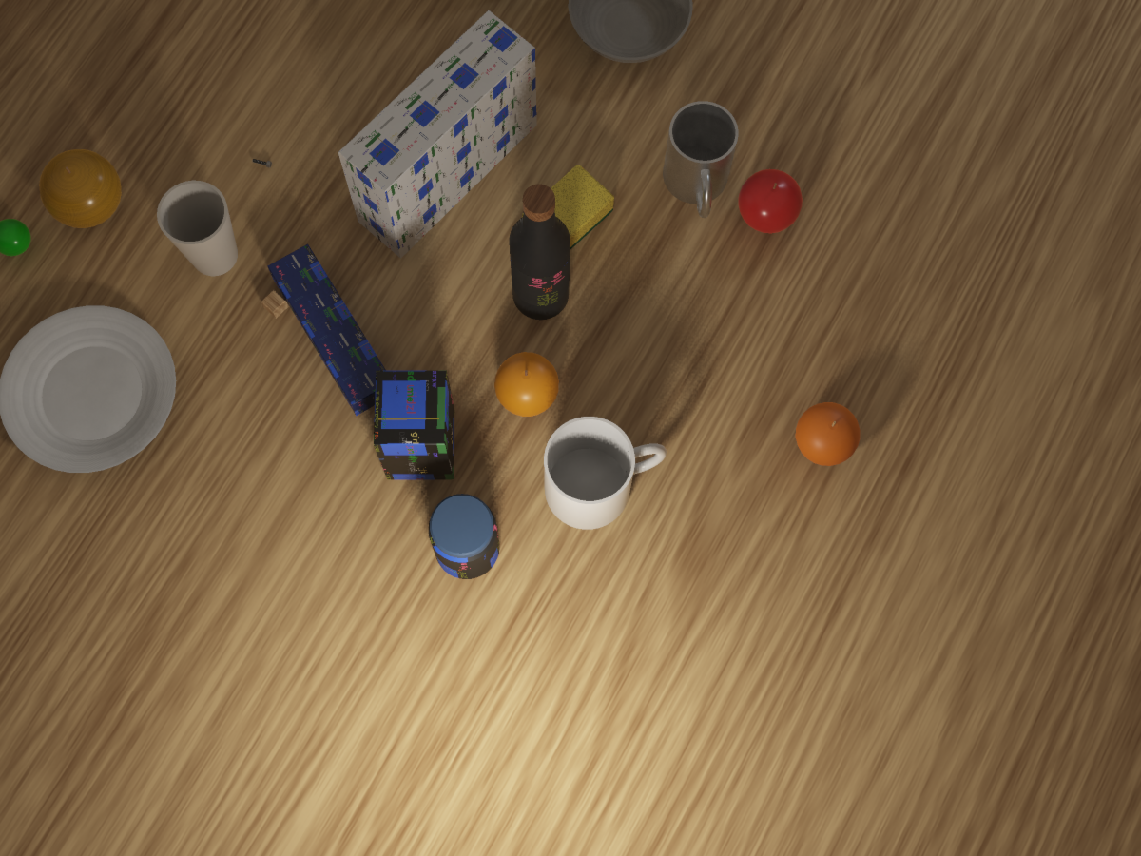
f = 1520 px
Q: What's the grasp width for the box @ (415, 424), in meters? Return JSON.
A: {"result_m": 0.08}
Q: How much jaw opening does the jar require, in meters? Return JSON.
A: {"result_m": 0.06}
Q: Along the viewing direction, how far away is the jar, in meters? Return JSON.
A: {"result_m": 1.43}
